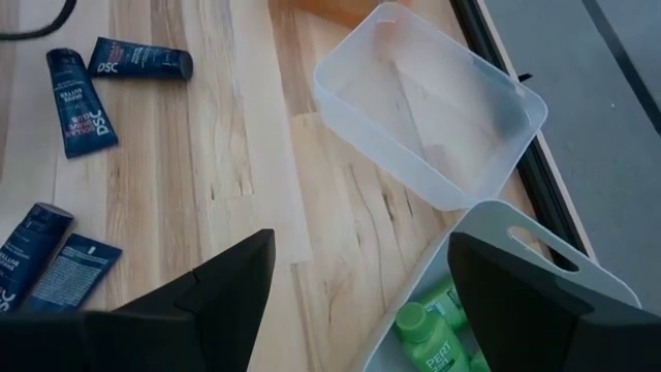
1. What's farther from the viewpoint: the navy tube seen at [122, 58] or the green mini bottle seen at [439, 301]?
navy tube
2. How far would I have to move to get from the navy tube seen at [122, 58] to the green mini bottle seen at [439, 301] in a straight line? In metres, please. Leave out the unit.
0.378
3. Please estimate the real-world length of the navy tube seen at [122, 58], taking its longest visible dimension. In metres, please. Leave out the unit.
0.102
